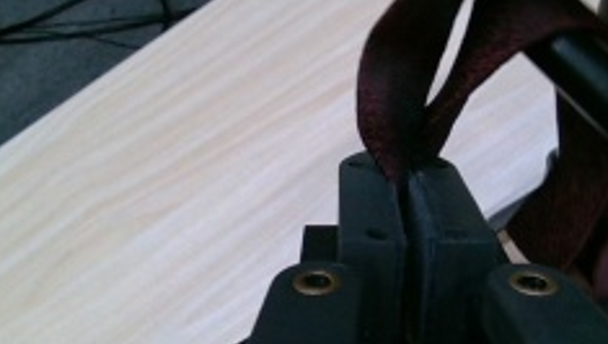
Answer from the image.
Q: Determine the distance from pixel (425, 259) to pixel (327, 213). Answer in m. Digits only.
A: 0.20
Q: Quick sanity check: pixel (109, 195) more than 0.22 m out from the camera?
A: Yes
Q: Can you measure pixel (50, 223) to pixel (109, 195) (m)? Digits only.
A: 0.04
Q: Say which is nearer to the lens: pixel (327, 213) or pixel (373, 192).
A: pixel (373, 192)
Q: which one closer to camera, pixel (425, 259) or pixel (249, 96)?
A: pixel (425, 259)
